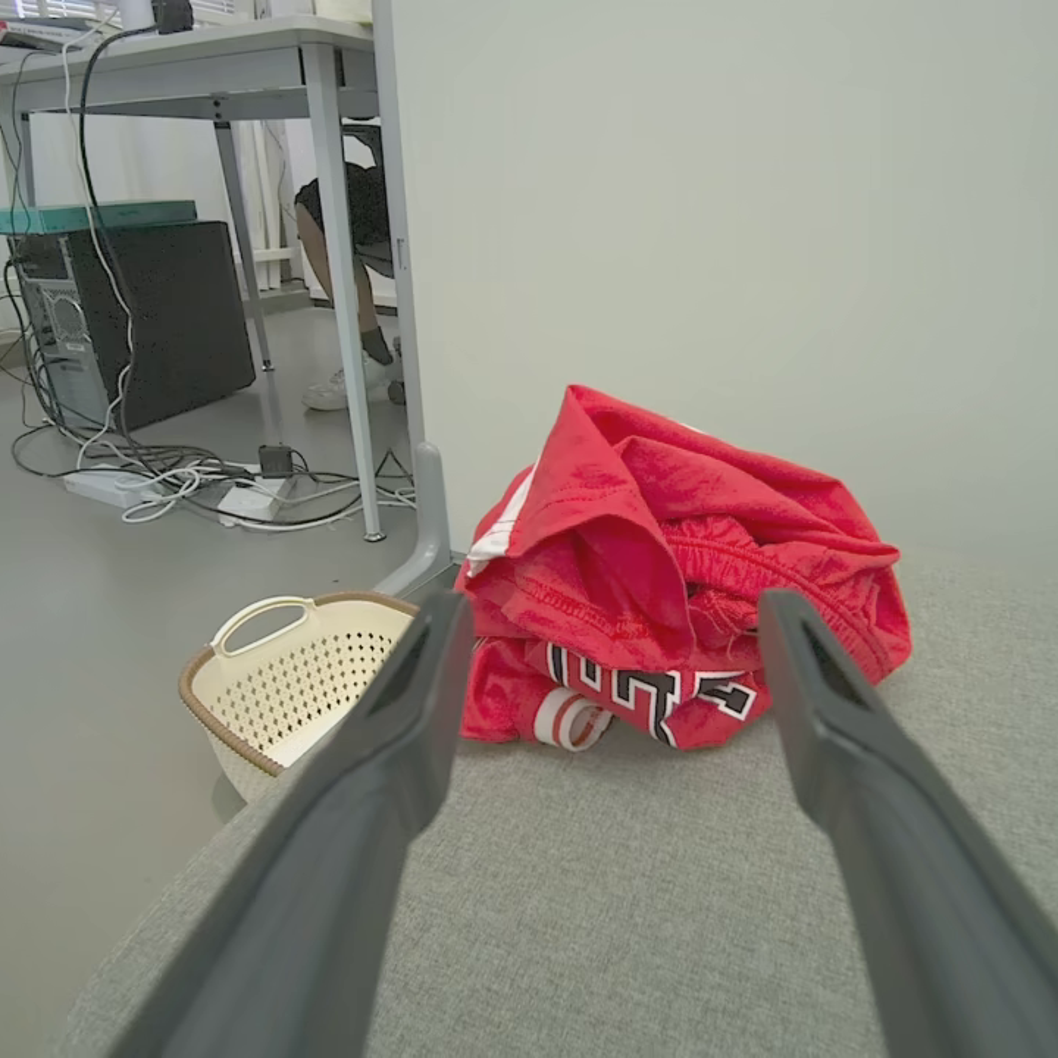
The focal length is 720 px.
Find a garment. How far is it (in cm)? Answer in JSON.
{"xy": [675, 588], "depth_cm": 24.0}
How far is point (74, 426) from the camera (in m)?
1.838
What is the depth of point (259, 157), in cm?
279.8
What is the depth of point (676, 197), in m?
0.775
